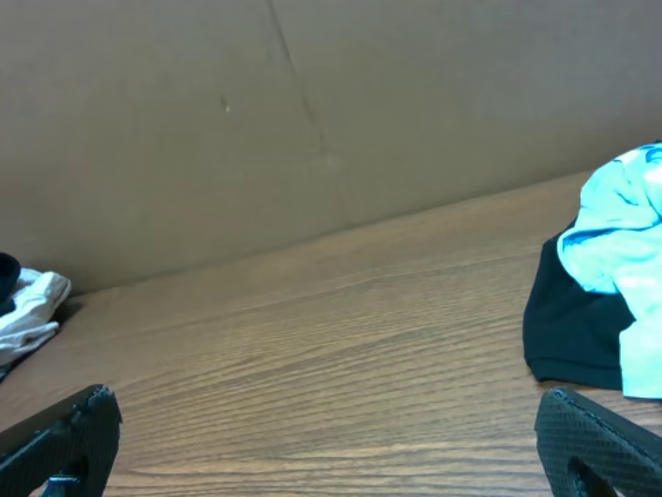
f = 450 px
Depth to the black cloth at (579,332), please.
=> Approximately 32.0 cm.
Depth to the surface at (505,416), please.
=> Approximately 29.6 cm.
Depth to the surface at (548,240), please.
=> Approximately 43.7 cm.
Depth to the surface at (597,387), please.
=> Approximately 29.1 cm.
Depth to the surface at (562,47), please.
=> Approximately 49.6 cm.
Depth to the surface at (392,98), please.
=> Approximately 54.6 cm.
